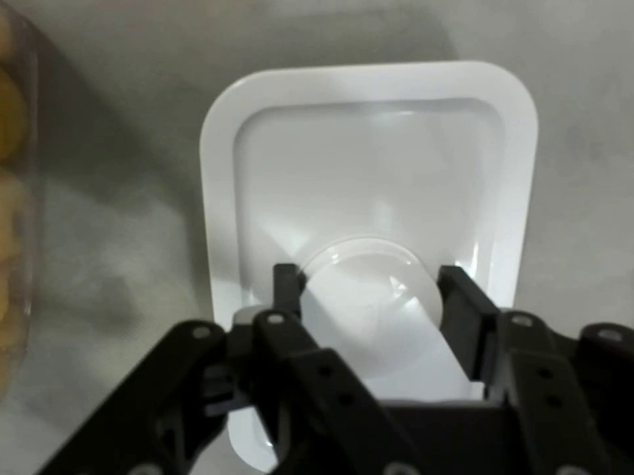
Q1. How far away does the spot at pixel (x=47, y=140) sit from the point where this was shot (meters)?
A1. Its depth is about 0.167 meters.

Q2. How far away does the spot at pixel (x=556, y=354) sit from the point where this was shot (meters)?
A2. Its depth is about 0.106 meters.

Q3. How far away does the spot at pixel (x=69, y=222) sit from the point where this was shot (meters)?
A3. Its depth is about 0.179 meters.

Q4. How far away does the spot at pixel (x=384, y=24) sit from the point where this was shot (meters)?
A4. Its depth is about 0.171 meters.

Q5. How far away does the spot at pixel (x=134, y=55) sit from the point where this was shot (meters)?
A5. Its depth is about 0.161 meters.

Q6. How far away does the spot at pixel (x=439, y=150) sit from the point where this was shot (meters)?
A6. Its depth is about 0.178 meters.

